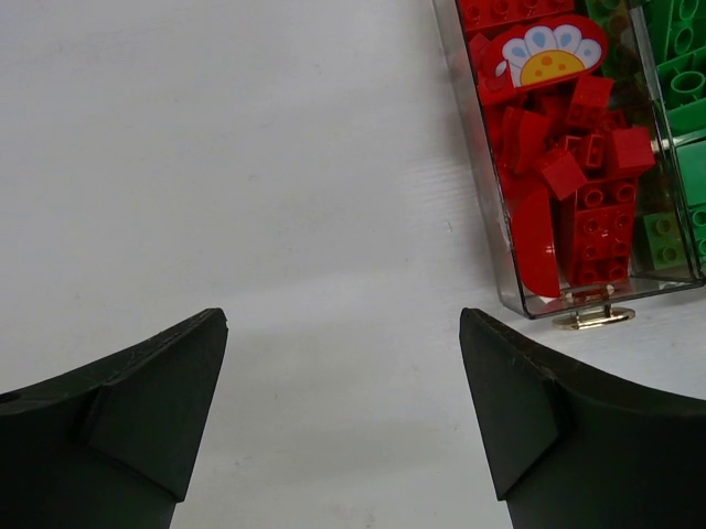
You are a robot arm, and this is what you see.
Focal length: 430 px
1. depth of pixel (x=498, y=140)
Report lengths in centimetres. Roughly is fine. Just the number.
24
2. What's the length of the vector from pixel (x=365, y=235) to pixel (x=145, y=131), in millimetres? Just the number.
171
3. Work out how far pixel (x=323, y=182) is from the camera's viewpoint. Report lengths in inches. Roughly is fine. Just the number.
11
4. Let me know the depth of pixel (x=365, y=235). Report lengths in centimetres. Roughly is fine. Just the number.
28
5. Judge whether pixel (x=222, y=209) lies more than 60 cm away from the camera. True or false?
false
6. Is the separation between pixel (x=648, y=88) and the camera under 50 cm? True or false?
true
